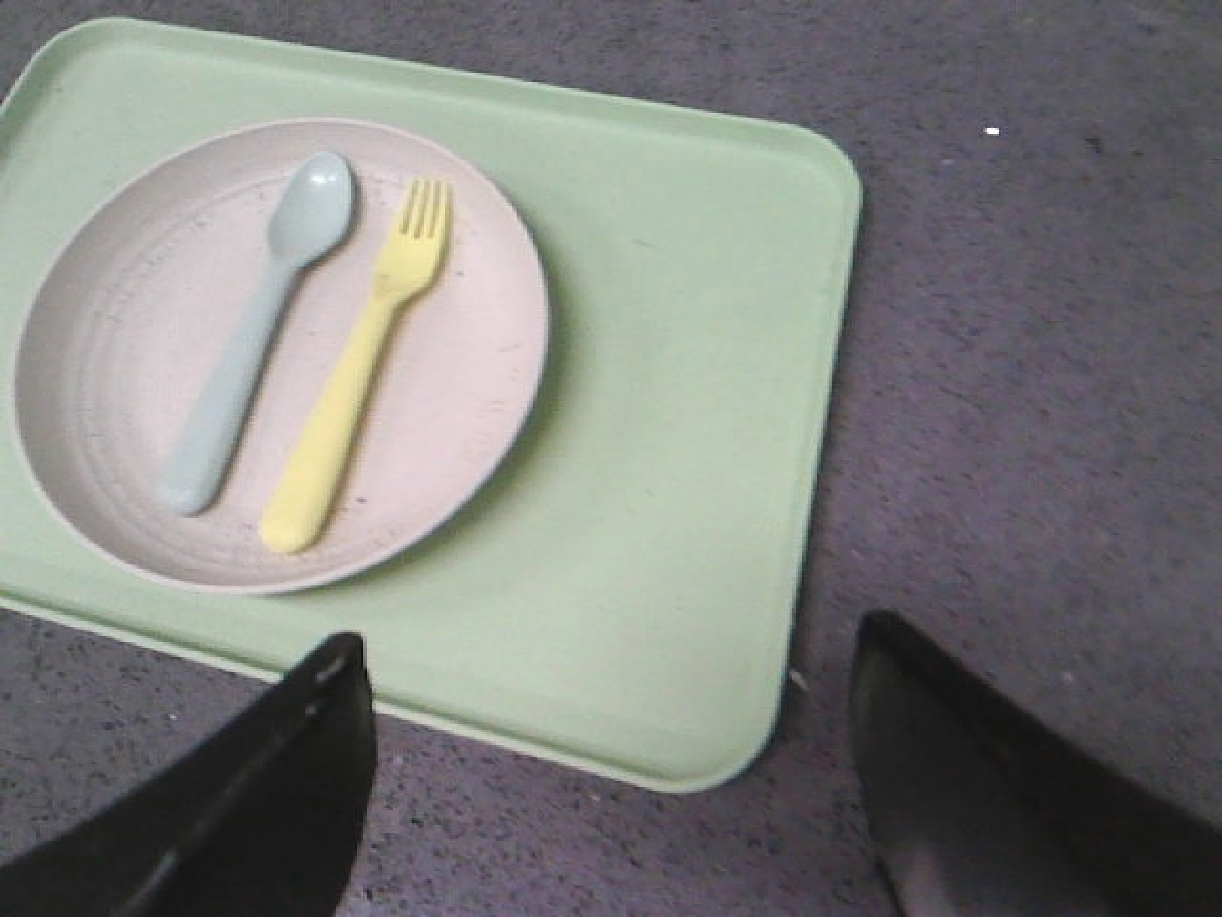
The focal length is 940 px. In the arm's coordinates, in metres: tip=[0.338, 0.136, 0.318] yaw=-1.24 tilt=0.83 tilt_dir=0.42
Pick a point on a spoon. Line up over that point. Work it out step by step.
Spoon: at (312, 218)
Going straight down, the gripper lands at: (695, 825)
Gap right in the picture ~ -0.141 m
Gap up in the picture ~ 0.231 m
Picture right, in the arm's axes = (cos(yaw), sin(yaw)) = (cos(-1.24), sin(-1.24)) = (0.325, -0.946)
Picture up, in the arm's axes = (-sin(yaw), cos(yaw)) = (0.946, 0.325)
Move = gap right * picture right + gap up * picture up = -0.141 * (0.325, -0.946) + 0.231 * (0.946, 0.325) = (0.173, 0.208) m
Goal = tip + move = (0.338, 0.136) + (0.173, 0.208) = (0.511, 0.344) m
Length of the move = sqrt(0.173**2 + 0.208**2) = 0.271 m
Lined up already (within 0.02 m)? 0.271 >= 0.02, so no
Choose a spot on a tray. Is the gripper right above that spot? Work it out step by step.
Tray: at (596, 619)
Going straight down, the gripper lands at: (695, 825)
Gap right in the picture ~ -0.029 m
Gap up in the picture ~ 0.065 m
Picture right, in the arm's axes = (cos(yaw), sin(yaw)) = (cos(-1.24), sin(-1.24)) = (0.325, -0.946)
Picture up, in the arm's axes = (-sin(yaw), cos(yaw)) = (0.946, 0.325)
Move = gap right * picture right + gap up * picture up = -0.029 * (0.325, -0.946) + 0.065 * (0.946, 0.325) = (0.052, 0.049) m
Goal = tip + move = (0.338, 0.136) + (0.052, 0.049) = (0.390, 0.185) m
Length of the move = sqrt(0.052**2 + 0.049**2) = 0.071 m
Lined up (within 0.02 m)? 0.071 >= 0.02, so no
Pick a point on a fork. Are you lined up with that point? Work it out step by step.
Fork: at (413, 249)
Going straight down, the gripper lands at: (695, 825)
Gap right in the picture ~ -0.099 m
Gap up in the picture ~ 0.217 m
Picture right, in the arm's axes = (cos(yaw), sin(yaw)) = (cos(-1.24), sin(-1.24)) = (0.325, -0.946)
Picture up, in the arm's axes = (-sin(yaw), cos(yaw)) = (0.946, 0.325)
Move = gap right * picture right + gap up * picture up = -0.099 * (0.325, -0.946) + 0.217 * (0.946, 0.325) = (0.173, 0.164) m
Goal = tip + move = (0.338, 0.136) + (0.173, 0.164) = (0.511, 0.300) m
Length of the move = sqrt(0.173**2 + 0.164**2) = 0.238 m
Lined up (within 0.02 m)? 0.238 >= 0.02, so no
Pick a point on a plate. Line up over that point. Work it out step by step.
Plate: at (138, 306)
Going straight down, the gripper lands at: (695, 825)
Gap right in the picture ~ -0.209 m
Gap up in the picture ~ 0.196 m
Picture right, in the arm's axes = (cos(yaw), sin(yaw)) = (cos(-1.24), sin(-1.24)) = (0.325, -0.946)
Picture up, in the arm's axes = (-sin(yaw), cos(yaw)) = (0.946, 0.325)
Move = gap right * picture right + gap up * picture up = -0.209 * (0.325, -0.946) + 0.196 * (0.946, 0.325) = (0.117, 0.261) m
Goal = tip + move = (0.338, 0.136) + (0.117, 0.261) = (0.455, 0.397) m
Length of the move = sqrt(0.117**2 + 0.261**2) = 0.286 m
Lined up already (within 0.02 m)? 0.286 >= 0.02, so no
